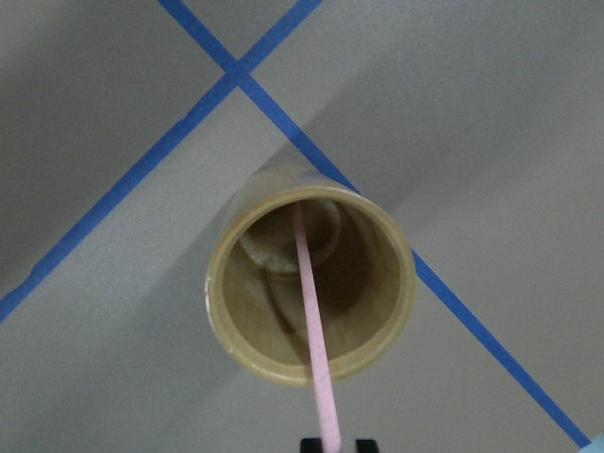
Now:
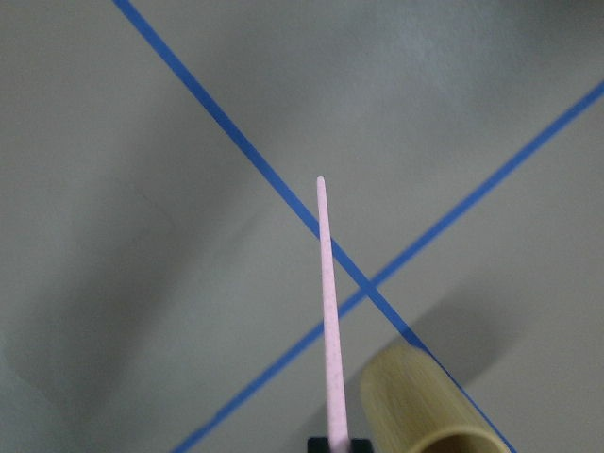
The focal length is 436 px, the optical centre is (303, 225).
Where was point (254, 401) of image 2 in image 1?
[84, 252]
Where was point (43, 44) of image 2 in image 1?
out of view
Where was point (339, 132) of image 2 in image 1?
out of view
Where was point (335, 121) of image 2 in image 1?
out of view
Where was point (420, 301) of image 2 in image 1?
[316, 91]
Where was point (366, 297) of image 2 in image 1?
[234, 87]
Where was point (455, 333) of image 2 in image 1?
[372, 141]
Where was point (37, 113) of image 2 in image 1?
out of view
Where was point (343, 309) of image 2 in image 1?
[202, 106]
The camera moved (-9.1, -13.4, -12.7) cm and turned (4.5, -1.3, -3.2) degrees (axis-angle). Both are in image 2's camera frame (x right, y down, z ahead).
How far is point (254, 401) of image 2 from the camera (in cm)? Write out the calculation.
Same point in image 1: (84, 252)
Lens distortion: small
With the camera's turn undone = (84, 252) rotated by (-4.5, 1.3, 3.2) degrees = (93, 274)
Disparity in x = 93 − 254 = -161 px
Pixels from centre = 93 − 303 = -210 px
Depth = (focal length × move right − pixels from centre × move ahead) / disparity = (436 × (-9.1) − (-210) × (-12.7)) / (-161) = (-3967.6 − 2667) / (-161) = -6634.6 / (-161) = 41.2 cm
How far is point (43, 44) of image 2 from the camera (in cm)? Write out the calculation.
Same point in image 1: out of view, so can't triangulate
Depth by eye ≈ 35.1 cm
